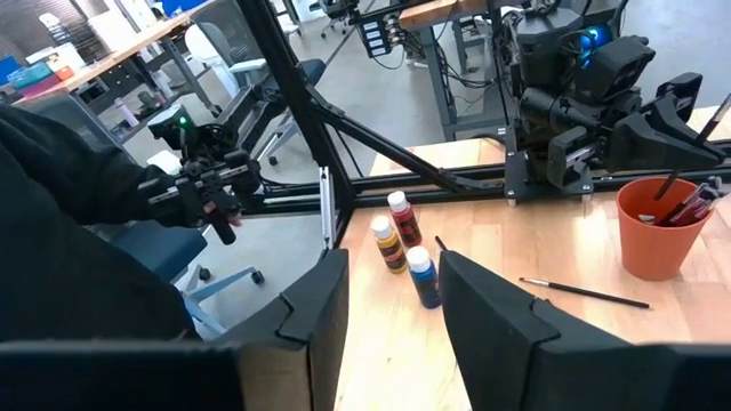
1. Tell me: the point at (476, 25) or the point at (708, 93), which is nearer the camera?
the point at (708, 93)
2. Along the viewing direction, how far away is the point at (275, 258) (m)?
2.04 m
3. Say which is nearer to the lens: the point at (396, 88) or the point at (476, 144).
the point at (476, 144)
